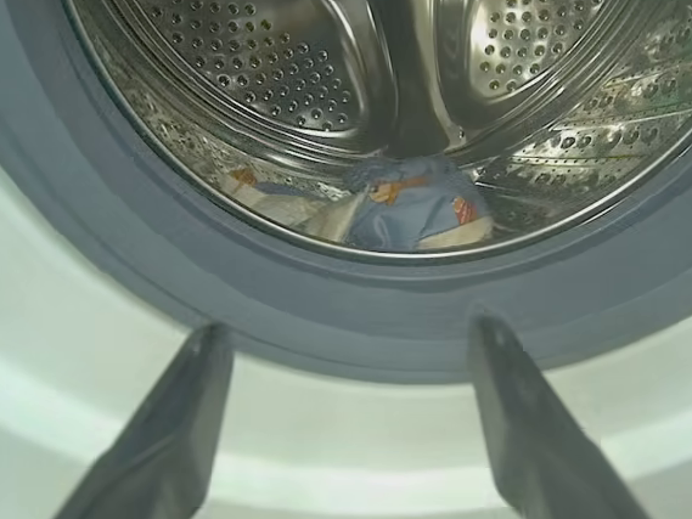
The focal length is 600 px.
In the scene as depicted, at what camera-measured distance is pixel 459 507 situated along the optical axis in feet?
1.029

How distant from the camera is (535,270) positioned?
28.0 centimetres

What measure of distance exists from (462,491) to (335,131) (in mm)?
333

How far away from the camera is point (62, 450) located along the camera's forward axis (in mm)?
260

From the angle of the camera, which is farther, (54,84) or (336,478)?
(336,478)

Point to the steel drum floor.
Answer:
(581, 147)

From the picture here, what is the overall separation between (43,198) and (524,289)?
0.199 metres

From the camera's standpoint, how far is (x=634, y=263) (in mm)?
255

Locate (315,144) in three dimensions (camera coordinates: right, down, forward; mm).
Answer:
(-27, -104, 539)

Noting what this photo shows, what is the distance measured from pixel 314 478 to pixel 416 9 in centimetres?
35.9

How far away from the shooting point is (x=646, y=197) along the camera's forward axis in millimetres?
269

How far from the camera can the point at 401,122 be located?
53.5cm

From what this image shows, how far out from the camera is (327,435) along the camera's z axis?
290 millimetres

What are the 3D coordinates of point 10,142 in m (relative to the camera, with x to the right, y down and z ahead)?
(-0.103, -0.036, 0.185)

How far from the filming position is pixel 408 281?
28.8cm

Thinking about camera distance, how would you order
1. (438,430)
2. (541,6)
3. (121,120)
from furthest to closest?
(541,6) > (438,430) > (121,120)

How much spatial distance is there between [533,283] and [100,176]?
0.186 m

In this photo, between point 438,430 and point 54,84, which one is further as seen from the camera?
point 438,430
